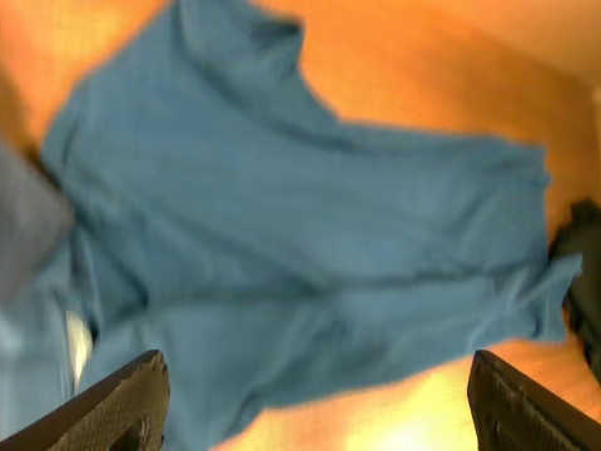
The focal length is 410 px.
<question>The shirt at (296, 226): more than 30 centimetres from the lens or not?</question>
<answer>Yes.</answer>
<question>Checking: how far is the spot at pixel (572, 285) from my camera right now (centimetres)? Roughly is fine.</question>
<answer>60 centimetres from the camera.</answer>
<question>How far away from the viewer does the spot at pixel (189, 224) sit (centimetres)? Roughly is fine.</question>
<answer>34 centimetres.</answer>
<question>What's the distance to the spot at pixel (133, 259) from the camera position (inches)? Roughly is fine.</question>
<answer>12 inches or so.</answer>
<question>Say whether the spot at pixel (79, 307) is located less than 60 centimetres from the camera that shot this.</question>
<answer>Yes.</answer>
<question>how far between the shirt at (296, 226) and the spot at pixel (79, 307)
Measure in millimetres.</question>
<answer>That's roughly 189 millimetres.</answer>
